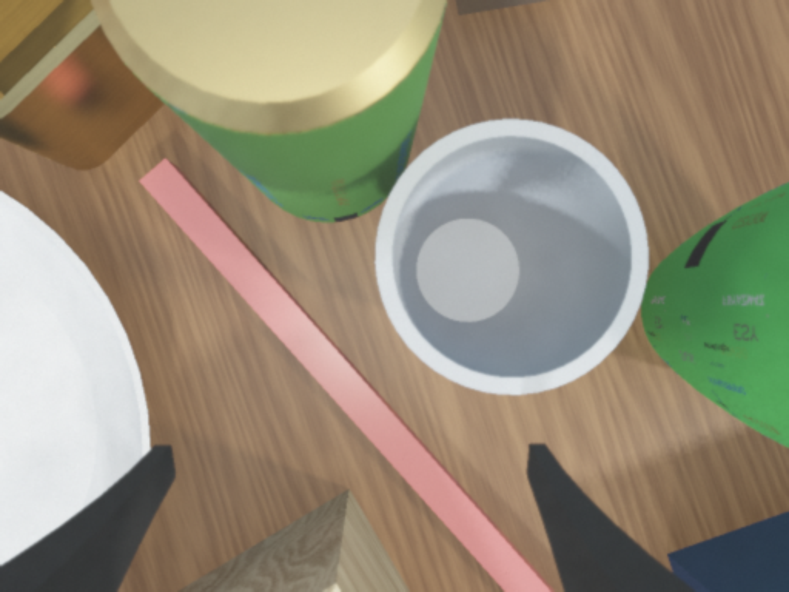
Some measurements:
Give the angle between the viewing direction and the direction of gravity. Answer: 2 deg
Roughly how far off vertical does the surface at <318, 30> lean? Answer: 90 deg
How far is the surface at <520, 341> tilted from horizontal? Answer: 79 deg
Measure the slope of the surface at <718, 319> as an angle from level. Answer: 84 deg
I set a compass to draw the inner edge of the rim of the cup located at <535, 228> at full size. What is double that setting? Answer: 6 cm
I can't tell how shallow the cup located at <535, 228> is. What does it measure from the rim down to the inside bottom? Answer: 7 cm
